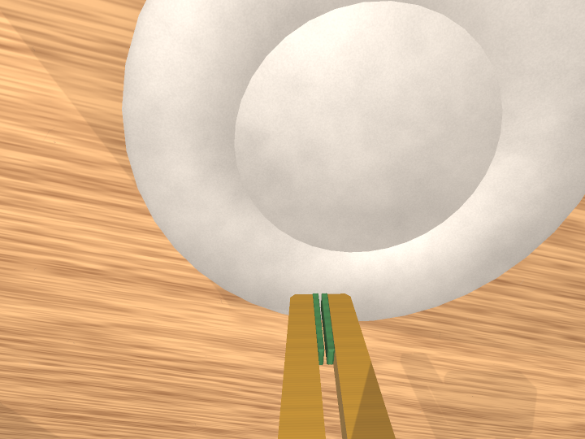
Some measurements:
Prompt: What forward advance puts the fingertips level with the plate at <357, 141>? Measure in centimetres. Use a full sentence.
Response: Only counting the approach direction, the plate at <357, 141> is forward of the fingertip plane by 9.9 cm.

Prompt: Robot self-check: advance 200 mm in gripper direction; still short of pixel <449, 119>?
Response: nope

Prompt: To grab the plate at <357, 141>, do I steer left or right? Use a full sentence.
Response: For alignment with the plate at <357, 141>, the direction of travel is right.

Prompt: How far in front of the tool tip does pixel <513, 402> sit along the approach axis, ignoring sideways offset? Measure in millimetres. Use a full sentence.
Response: The forward offset of pixel <513, 402> from the gripper's fingertips along the gripper's axis is 101 mm.

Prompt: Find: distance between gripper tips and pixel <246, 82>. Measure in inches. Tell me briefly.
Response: Pixel <246, 82> sits 4.3 in from the gripper's fingertips.

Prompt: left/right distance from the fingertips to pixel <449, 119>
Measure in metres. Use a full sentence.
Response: With respect to the gripper tips, the lateral displacement of pixel <449, 119> is 0.070 m right.

